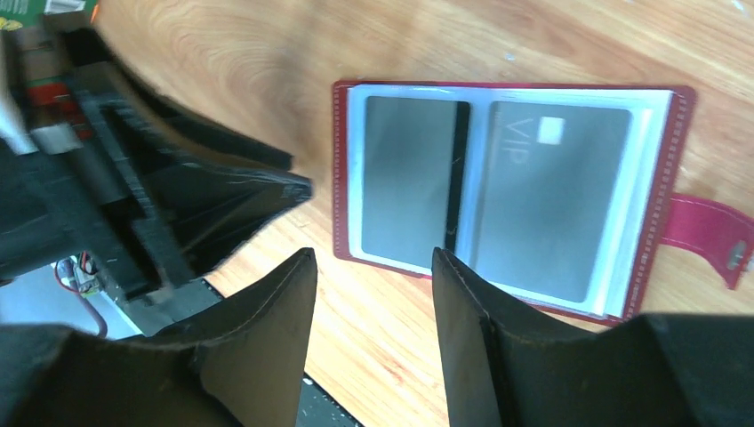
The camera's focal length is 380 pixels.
Direction to move the gripper sideways, away from the card holder located at <511, 173>: left.
Horizontally, the gripper falls on this side of the grey credit card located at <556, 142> in the photo: left
